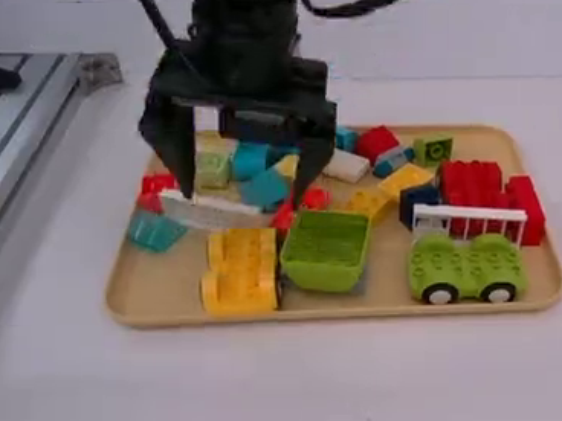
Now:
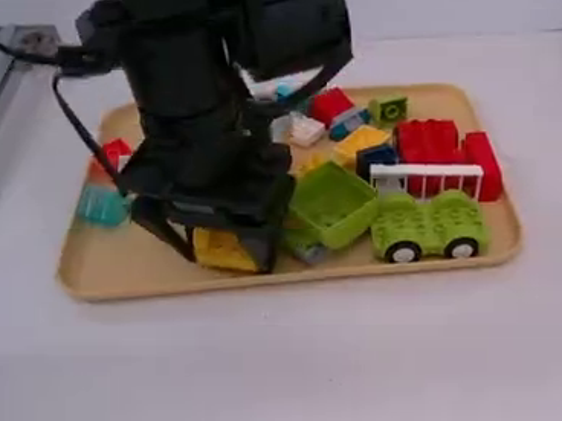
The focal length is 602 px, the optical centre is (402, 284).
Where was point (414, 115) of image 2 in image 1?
[458, 156]
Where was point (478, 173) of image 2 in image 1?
[522, 217]
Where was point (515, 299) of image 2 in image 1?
[554, 348]
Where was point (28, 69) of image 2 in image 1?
[87, 94]
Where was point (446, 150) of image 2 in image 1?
[490, 192]
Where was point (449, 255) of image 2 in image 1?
[486, 299]
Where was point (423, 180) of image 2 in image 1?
[466, 223]
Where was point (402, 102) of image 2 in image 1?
[447, 143]
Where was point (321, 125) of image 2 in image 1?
[366, 161]
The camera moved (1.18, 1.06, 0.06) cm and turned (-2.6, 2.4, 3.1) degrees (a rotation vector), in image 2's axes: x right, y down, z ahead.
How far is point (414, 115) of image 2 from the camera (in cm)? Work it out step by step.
Match in image 1: (458, 156)
Lens distortion: small
Without the rotation = (458, 156) rotated by (2.6, -2.4, -3.1) degrees = (425, 125)
Shift in x = 425 - 414 = 11 px
Pixels from centre = 425 - 402 = 23 px
Depth = (focal length * move right - pixels from centre * move ahead) / shift = (602 * 1.18 - 23 * 0.06) / 11 = (710.36 - 1.38) / 11 = 708.98 / 11 = 64.5 cm
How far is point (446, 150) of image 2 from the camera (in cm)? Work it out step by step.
Match in image 1: (490, 192)
Lens distortion: small
Without the rotation = (490, 192) rotated by (2.6, -2.4, -3.1) degrees = (459, 160)
Shift in x = 459 - 446 = 13 px
Pixels from centre = 459 - 402 = 57 px
Depth = (focal length * move right - pixels from centre * move ahead) / shift = (602 * 1.18 - 57 * 0.06) / 13 = (710.36 - 3.42) / 13 = 706.94 / 13 = 54.4 cm
